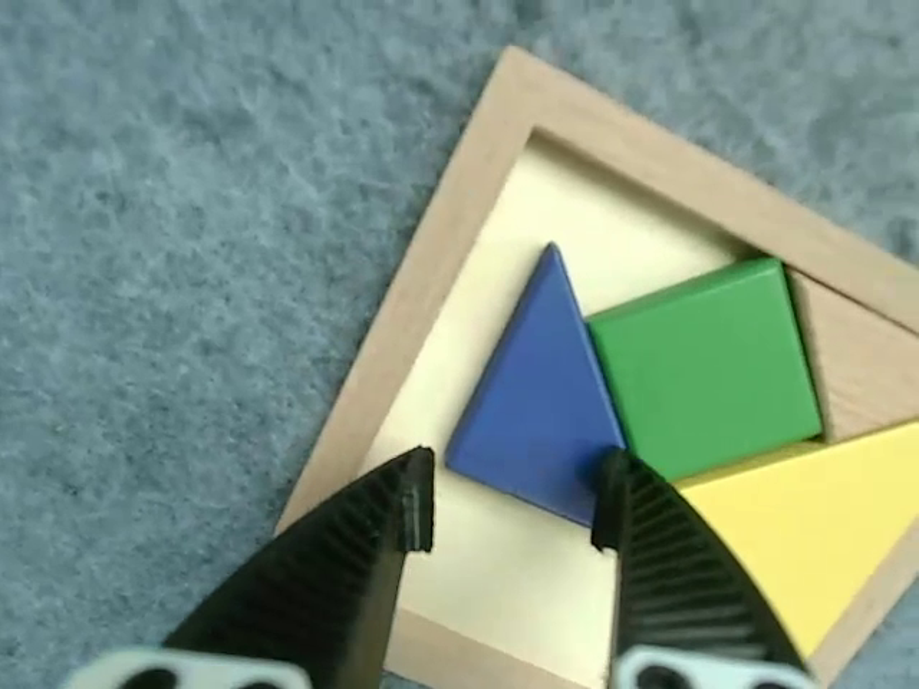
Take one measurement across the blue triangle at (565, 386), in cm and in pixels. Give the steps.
Actual size ≈ 2.4 cm
Edges: (494, 354), (613, 407)
Apparent size = √((613 - 494)² + (407 - 354)²) = 130 px
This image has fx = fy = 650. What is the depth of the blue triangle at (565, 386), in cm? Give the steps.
Distance from the camera = focal length · actual size / apparent size = 650 · 2.4 / 130 = 12.0 cm
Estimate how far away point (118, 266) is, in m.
0.12
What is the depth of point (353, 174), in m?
0.12
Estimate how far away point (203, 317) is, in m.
0.13
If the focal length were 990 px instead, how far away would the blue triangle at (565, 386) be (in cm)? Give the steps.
Distance from the camera = focal length · actual size / apparent size = 990 · 2.4 / 130 = 18.3 cm
